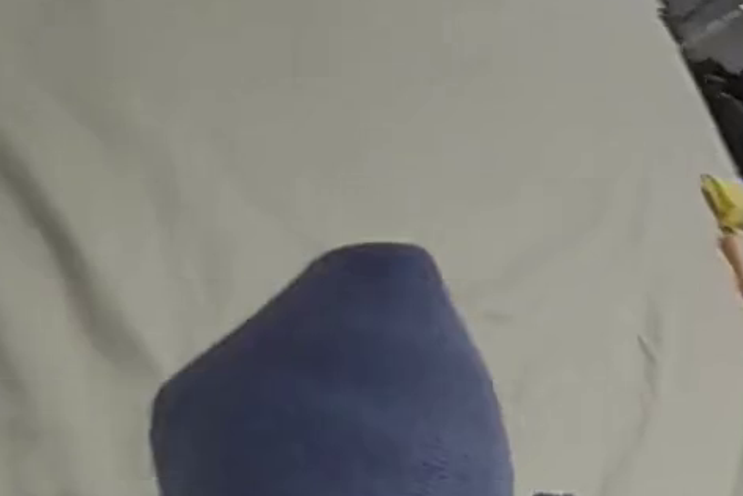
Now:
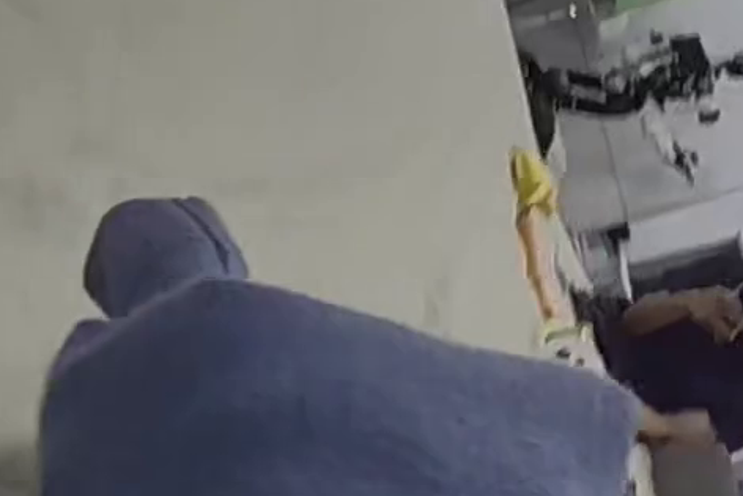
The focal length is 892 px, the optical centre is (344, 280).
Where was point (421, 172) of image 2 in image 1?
[628, 232]
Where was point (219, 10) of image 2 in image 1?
[434, 156]
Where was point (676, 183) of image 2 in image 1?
out of view
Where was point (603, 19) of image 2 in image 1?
out of view
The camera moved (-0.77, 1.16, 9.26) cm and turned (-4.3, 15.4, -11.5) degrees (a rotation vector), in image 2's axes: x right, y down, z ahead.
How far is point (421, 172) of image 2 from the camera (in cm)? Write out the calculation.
In image 1: (628, 232)
Lens distortion: too large to triangulate
Estimated depth ≈ 59.5 cm
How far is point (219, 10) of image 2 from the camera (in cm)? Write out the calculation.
In image 1: (434, 156)
Lens distortion: too large to triangulate
Estimated depth ≈ 34.9 cm
